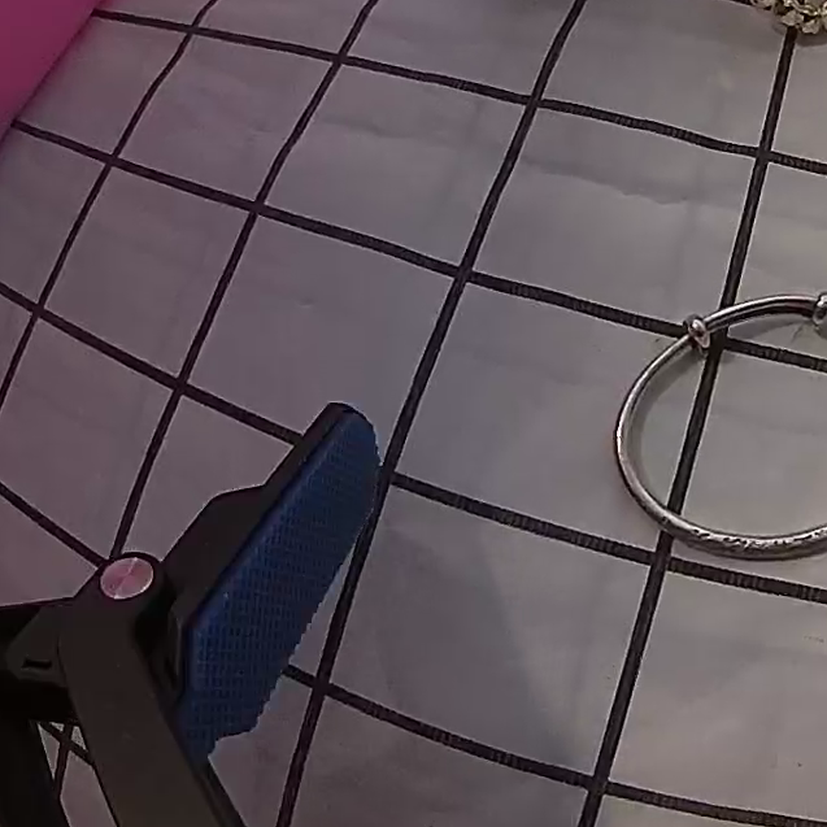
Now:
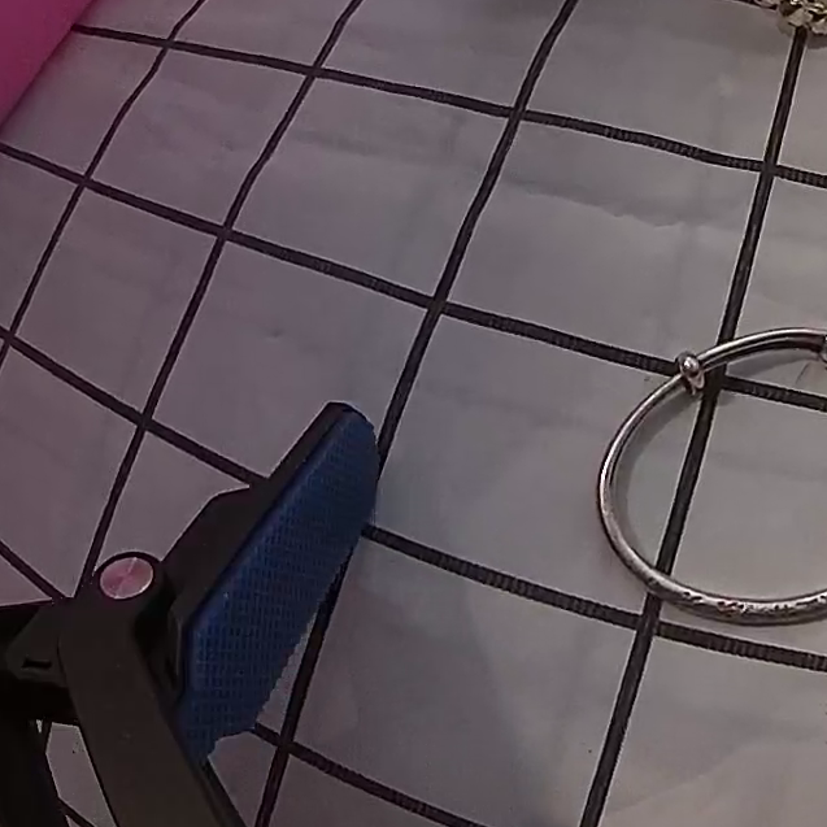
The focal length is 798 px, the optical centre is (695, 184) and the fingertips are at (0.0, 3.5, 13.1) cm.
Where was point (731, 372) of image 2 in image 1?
[732, 334]
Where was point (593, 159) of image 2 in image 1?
[604, 143]
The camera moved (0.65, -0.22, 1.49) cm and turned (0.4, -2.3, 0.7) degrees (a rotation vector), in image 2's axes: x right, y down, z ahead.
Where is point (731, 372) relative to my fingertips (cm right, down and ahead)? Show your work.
In image 1: (732, 334)
Lens distortion: small
Corrected for the turn = (732, 334) rotated by (-0.4, 2.3, -0.7) degrees = (766, 340)
Shift in x = 766 − 731 = 35 px
Pixels from centre = 766 − 695 = 71 px
Depth = (focal length × move right − pixels from centre × move ahead) ÷ shift = (798 × 0.65 − 71 × 1.49) ÷ 35 = (518.7 − 105.79) ÷ 35 = 412.91 ÷ 35 = 11.8 cm
Right of the camera = (x − centre x) × depth ÷ focal length = (731 − 695) × 11.8 ÷ 798 = 0.5 cm
Down from the camera = (y − centre y) × depth ÷ focal length = (372 − 184) × 11.8 ÷ 798 = 2.8 cm
Offset = (right, down, depth) − fingertips = (0.5, 2.8, 11.8) − (0.0, 3.5, 13.1) = (0.5, -0.7, -1.3) cm
If I closed now, would that point be between the fingertips? yes
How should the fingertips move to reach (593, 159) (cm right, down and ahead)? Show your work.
In image 1: (604, 143)
Lens distortion: small
Corrected for the turn = (604, 143) rotated by (-0.4, 2.3, -0.7) degrees = (636, 150)
Shift in x = 636 − 593 = 43 px
Pixels from centre = 636 − 695 = -59 px
Depth = (focal length × move right − pixels from centre × move ahead) ÷ shift = (798 × 0.65 − (-59) × 1.49) ÷ 43 = (518.7 − (-87.91)) ÷ 43 = 606.61 ÷ 43 = 14.1 cm
Right of the camera = (x − centre x) × depth ÷ focal length = (593 − 695) × 14.1 ÷ 798 = -1.8 cm
Down from the camera = (y − centre y) × depth ÷ focal length = (159 − 184) × 14.1 ÷ 798 = -0.4 cm
Offset = (right, down, depth) − fingertips = (-1.8, -0.4, 14.1) − (0.0, 3.5, 13.1) = (-1.8, -3.9, 1.0) cm
If I closed now, would that point be between the fingertips? no
